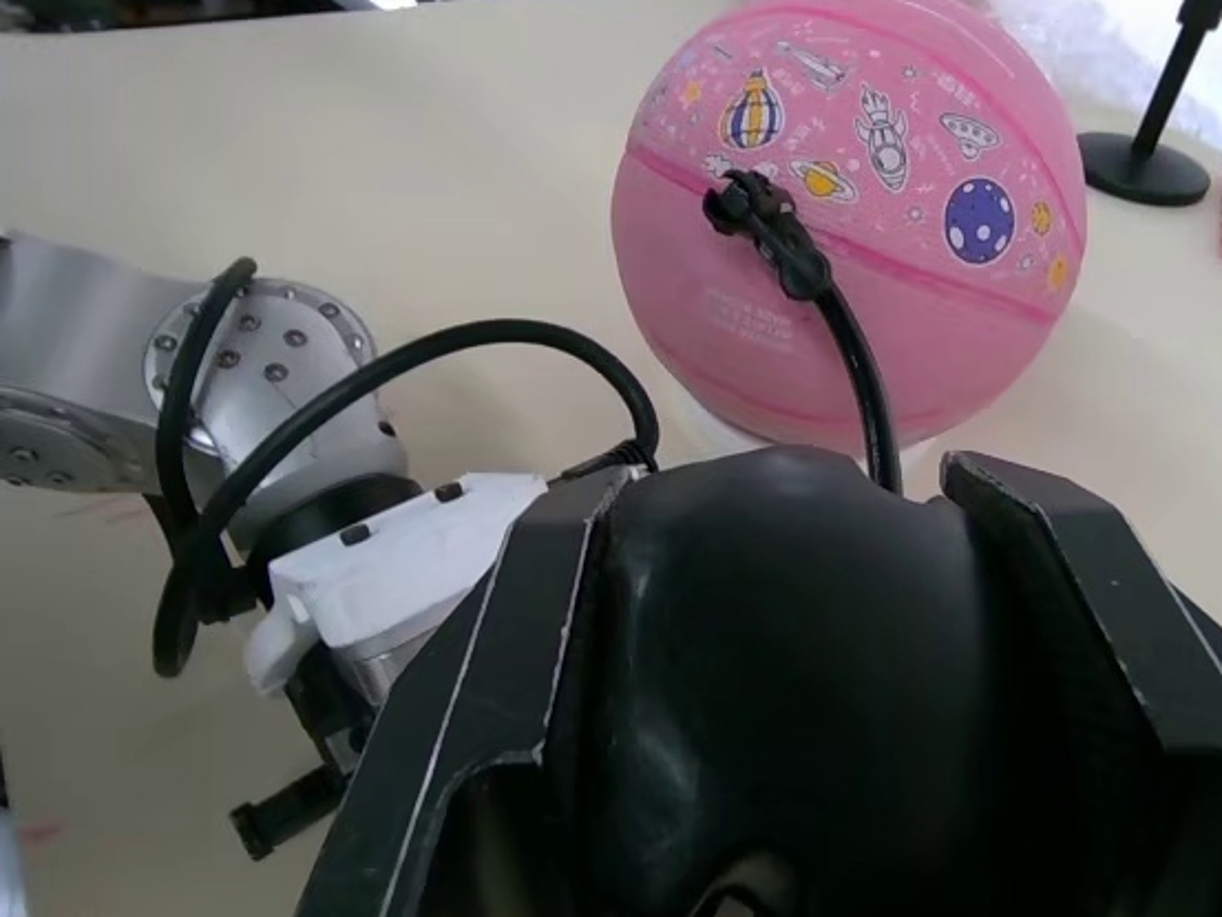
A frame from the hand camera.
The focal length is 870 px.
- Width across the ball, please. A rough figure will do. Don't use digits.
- sixteen centimetres
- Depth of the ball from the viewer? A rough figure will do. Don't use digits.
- twenty-five centimetres
